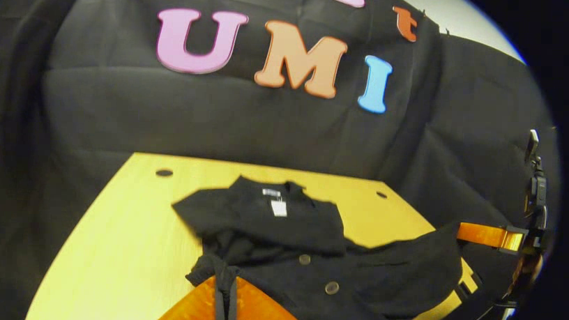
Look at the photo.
Q: Could you tell me how far apart the point at x=203, y=123 and the point at x=211, y=54 really are?
A: 27.8 cm
Q: What depth would a depth sensor at the camera report for the point at x=142, y=100?
A: 59.5 cm
Q: How far back from the lens is the point at x=188, y=52?
A: 60.5 cm
